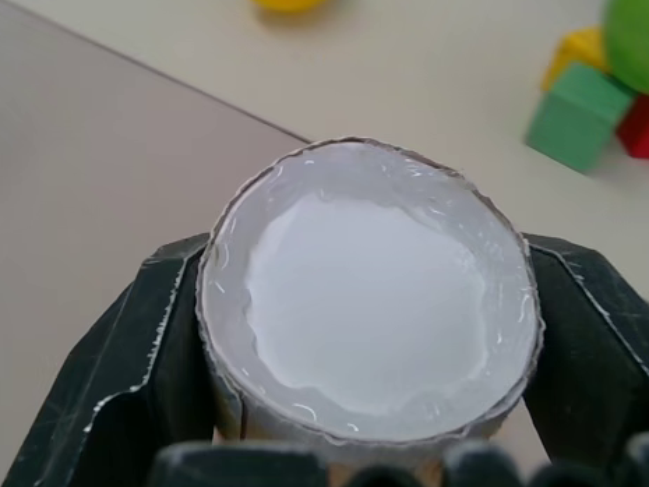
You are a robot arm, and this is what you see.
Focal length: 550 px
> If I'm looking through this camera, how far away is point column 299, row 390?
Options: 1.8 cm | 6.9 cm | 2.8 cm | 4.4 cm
6.9 cm
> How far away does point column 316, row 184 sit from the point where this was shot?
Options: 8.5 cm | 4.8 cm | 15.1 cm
8.5 cm
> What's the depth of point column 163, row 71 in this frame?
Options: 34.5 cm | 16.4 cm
34.5 cm
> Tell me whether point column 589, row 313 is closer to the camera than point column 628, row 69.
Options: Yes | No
Yes
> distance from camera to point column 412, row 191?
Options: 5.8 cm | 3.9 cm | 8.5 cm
8.5 cm
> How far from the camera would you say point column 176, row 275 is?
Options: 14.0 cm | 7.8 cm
7.8 cm
